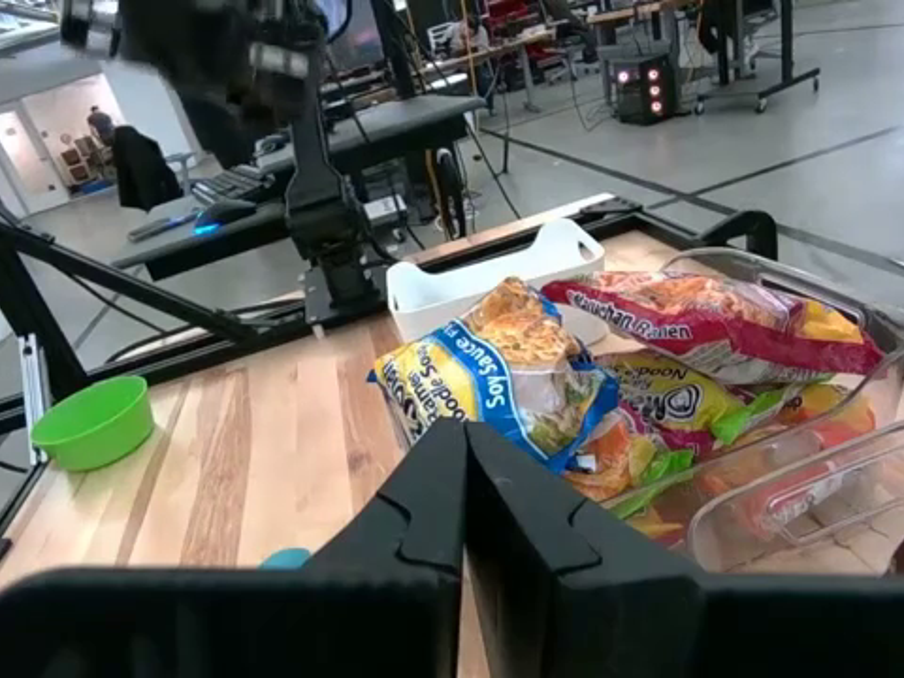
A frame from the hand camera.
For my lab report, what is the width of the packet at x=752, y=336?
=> Approximately 1.8 in.
